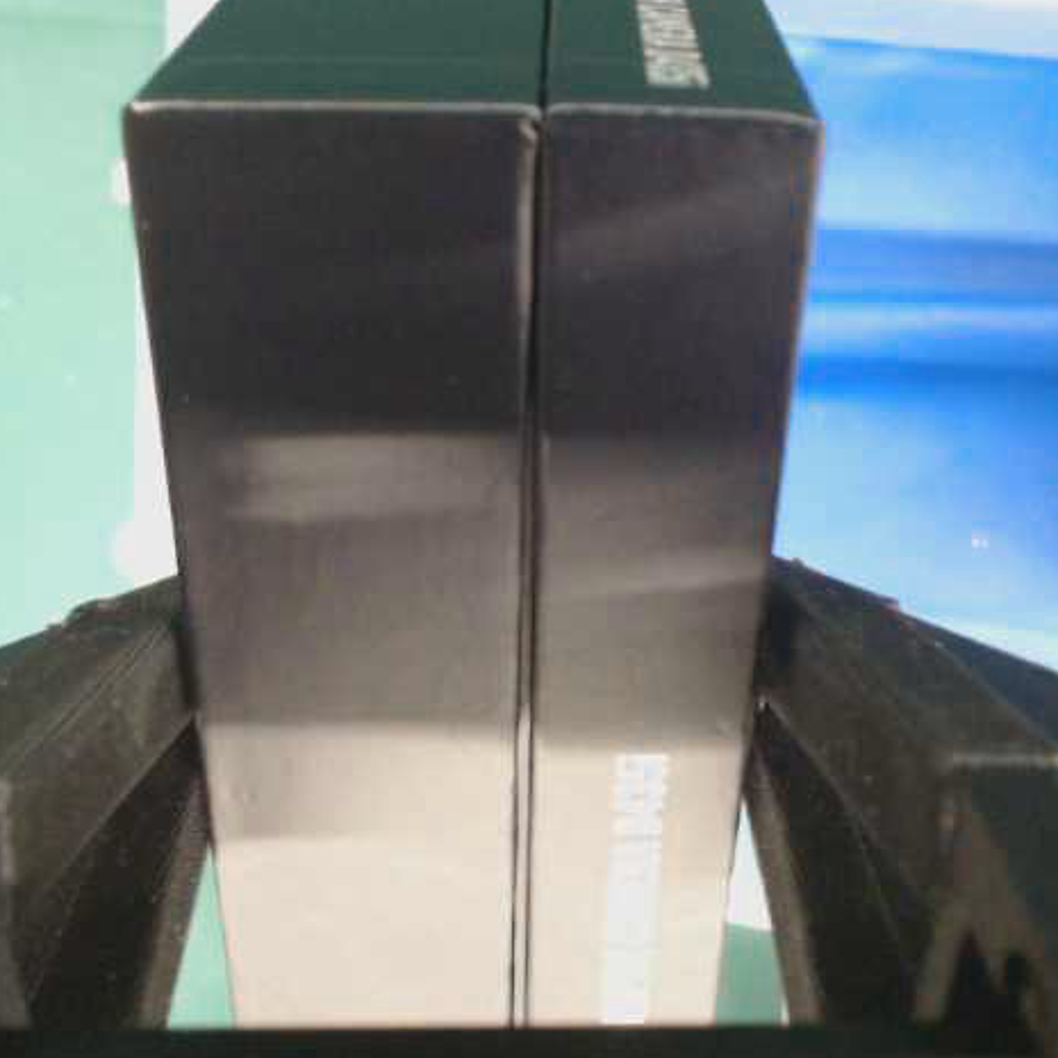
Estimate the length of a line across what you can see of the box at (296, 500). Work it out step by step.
Real size ≈ 2.9 cm
Edge pixels: (171, 500), (524, 500)
Apparent size = 524 - 171 = 353 px
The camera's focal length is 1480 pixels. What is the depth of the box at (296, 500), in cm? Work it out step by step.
Distance = focal length · real size / apparent size = 1480 · 2.9 / 353 = 12.2 cm
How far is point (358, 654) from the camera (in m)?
0.130
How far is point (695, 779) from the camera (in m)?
0.136
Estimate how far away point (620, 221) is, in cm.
10.7
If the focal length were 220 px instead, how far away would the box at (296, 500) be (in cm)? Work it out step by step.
Distance = focal length · real size / apparent size = 220 · 2.9 / 353 = 1.8 cm
